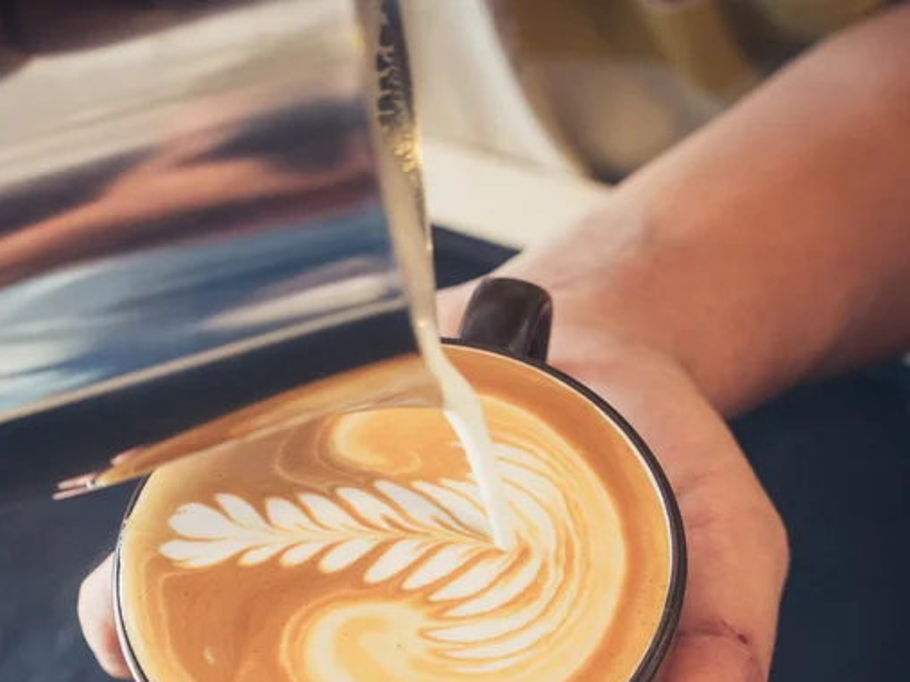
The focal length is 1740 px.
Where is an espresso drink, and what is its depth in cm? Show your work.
Position in the image: (398, 589)
Endpoints: (129, 638), (667, 541)
Size in the image = sqrt((667 - 129)**2 + (638 - 541)**2) = 547 px
Actual size ~ 9.9 cm
Depth = focal length * actual size / size in the image = 1740 * 9.9 / 547 = 31.5 cm
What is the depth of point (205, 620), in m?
0.314
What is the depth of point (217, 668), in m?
0.307
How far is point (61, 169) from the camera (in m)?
0.230
